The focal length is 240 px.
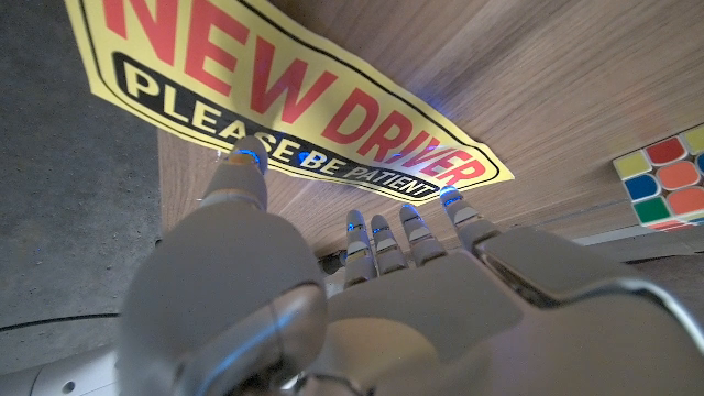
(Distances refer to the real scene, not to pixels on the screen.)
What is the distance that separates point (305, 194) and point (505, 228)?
1.057ft

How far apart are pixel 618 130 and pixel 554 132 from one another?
0.161 feet

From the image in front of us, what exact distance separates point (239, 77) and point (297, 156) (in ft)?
0.20

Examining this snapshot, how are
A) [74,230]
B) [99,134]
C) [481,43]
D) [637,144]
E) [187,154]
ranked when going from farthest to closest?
[99,134] > [74,230] > [637,144] > [187,154] > [481,43]

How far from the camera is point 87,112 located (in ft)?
2.05

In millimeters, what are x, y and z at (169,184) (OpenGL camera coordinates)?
(-154, 20, -204)

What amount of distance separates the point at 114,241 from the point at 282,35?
74.9 cm

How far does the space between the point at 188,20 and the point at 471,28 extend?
114mm

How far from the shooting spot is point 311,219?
29.9 centimetres

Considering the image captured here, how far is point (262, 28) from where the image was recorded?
97 mm

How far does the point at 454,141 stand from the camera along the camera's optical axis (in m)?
0.17

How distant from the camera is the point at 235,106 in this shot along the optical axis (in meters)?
0.13

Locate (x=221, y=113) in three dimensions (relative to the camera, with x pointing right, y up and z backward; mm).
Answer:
(-72, 49, -134)

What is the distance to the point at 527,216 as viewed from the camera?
0.34 metres

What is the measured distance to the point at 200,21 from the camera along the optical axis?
94 mm

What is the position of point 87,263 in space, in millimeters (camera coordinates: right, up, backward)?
(-604, -111, -553)

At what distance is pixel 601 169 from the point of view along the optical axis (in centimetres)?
22.8

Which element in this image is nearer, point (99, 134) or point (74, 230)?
point (74, 230)

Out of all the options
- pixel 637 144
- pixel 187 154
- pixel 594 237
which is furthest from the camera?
pixel 594 237

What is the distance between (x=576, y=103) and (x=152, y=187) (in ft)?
2.82

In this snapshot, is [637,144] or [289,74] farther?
[637,144]

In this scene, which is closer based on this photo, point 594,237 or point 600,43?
point 600,43

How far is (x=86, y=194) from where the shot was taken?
1.914 feet
